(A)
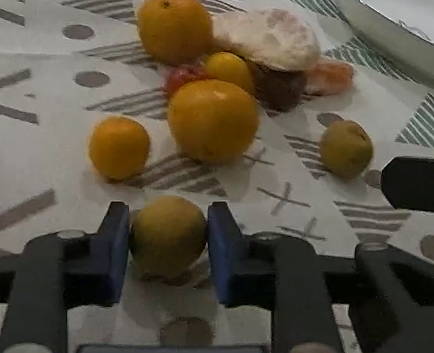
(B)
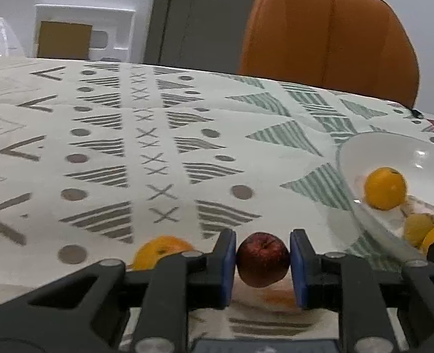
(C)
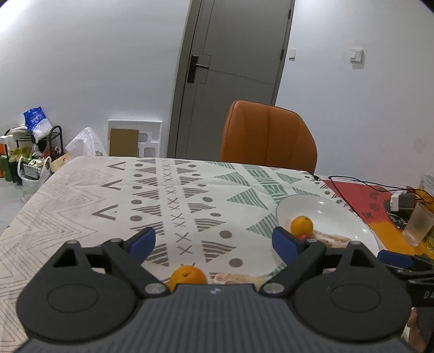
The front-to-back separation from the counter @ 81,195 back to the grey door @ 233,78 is 122.1 cm.
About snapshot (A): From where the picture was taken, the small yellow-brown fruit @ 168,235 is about 13.8 cm away.
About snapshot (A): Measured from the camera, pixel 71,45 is 25.5 cm away.
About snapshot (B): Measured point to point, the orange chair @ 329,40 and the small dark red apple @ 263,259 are 77.6 cm apart.
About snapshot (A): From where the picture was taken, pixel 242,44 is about 26.1 cm away.
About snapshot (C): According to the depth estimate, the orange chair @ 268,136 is 82.5 cm from the camera.
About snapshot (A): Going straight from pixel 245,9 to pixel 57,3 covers 13.7 cm.
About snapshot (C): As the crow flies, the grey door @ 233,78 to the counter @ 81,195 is 155.1 cm.
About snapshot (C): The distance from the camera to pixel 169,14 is 113.3 cm.
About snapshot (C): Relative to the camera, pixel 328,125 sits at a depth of 109.2 cm.
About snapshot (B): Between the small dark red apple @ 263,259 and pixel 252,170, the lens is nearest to the small dark red apple @ 263,259.
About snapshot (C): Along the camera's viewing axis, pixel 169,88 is 145.3 cm out.
